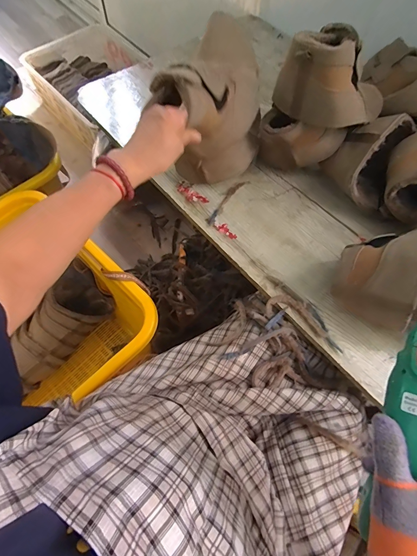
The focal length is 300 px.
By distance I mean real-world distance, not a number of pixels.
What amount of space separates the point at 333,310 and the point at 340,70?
1.180 feet

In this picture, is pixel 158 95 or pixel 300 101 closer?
pixel 158 95

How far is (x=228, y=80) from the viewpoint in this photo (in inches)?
17.19

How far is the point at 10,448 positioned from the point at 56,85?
1.49 meters

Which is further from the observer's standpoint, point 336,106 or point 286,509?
point 336,106

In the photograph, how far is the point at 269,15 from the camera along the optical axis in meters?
0.86

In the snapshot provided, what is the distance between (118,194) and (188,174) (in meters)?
0.20

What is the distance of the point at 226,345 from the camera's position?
487 millimetres

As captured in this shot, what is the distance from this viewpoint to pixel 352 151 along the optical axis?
0.55 m

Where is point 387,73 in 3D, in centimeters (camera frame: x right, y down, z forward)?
(37.6, -42.8, 64.0)

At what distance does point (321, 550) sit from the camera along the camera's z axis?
383 millimetres

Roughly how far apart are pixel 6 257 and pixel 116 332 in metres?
0.71

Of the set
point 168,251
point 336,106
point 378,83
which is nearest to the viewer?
point 336,106

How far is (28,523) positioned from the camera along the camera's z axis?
0.16 meters

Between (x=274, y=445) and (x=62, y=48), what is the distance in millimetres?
1874

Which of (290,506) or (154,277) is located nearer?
(290,506)

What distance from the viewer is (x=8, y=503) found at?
0.532 feet

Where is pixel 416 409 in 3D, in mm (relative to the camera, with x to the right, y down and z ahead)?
(168, 106, 246)

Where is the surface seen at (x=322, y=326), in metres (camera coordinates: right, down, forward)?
(0.184, 0.078, 0.493)

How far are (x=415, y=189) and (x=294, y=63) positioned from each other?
1.018ft

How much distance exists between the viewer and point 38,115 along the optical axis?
1.51 meters

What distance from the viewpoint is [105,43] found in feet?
4.92

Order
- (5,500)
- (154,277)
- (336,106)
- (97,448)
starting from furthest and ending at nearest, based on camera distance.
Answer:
(154,277) → (336,106) → (97,448) → (5,500)
